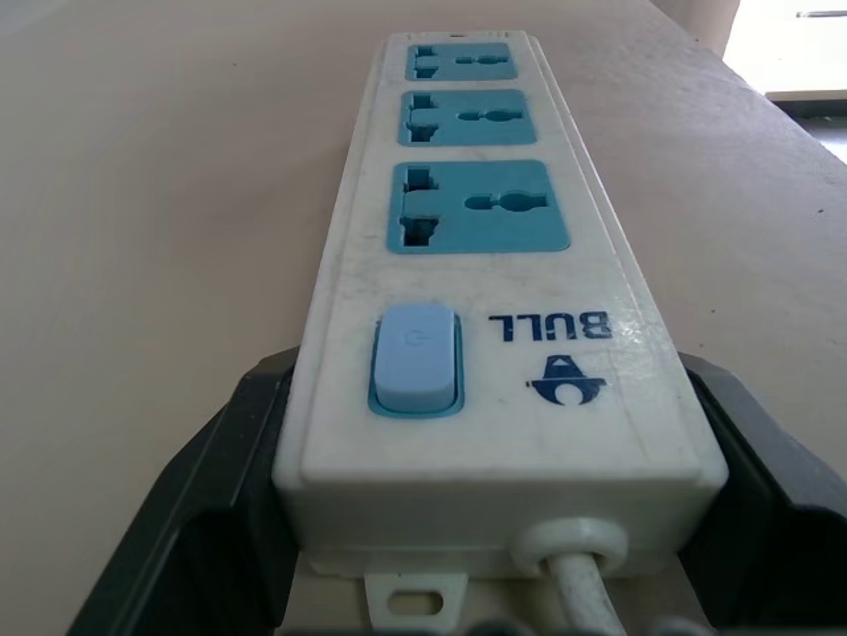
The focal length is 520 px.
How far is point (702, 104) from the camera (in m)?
0.212
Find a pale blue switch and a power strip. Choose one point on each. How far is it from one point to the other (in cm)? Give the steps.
Pale blue switch: pixel (416, 337), depth: about 7.4 cm
Power strip: pixel (495, 418), depth: about 6.8 cm
Gap in the image plane: about 1.5 cm
Depth gap = 7.4 - 6.8 = 0.6 cm
Distance = sqrt(gap in the image plane^2 + depth gap^2) = sqrt(1.5^2 + 0.6^2) = 1.6 cm
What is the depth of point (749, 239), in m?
0.149
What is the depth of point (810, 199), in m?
0.161
